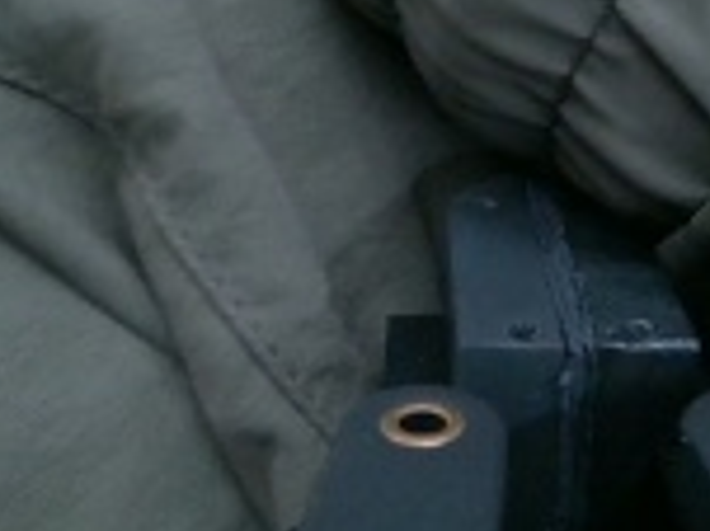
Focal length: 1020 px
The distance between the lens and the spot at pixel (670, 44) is 6.9 centimetres.
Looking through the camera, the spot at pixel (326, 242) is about 9.8 centimetres away.
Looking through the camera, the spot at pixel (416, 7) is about 8.1 centimetres away.
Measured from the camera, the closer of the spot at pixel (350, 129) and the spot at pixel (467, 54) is the spot at pixel (467, 54).
